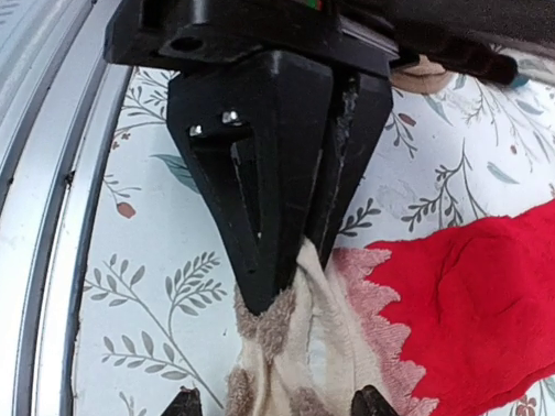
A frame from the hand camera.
Operator: Next, the distance between the spot at pixel (403, 266) and the spot at pixel (123, 220). Give it in cm.
Robot: 11 centimetres
Operator: Next, the distance between the spot at pixel (424, 297) and the spot at pixel (492, 140). Give it in cm.
Robot: 14 centimetres
Operator: Next, the distance between the spot at pixel (13, 37) and the spot at pixel (170, 270). Give it in cm.
Robot: 19 centimetres
Operator: Depth to the spot at pixel (13, 37), please. Give it in cm.
Robot: 18 centimetres
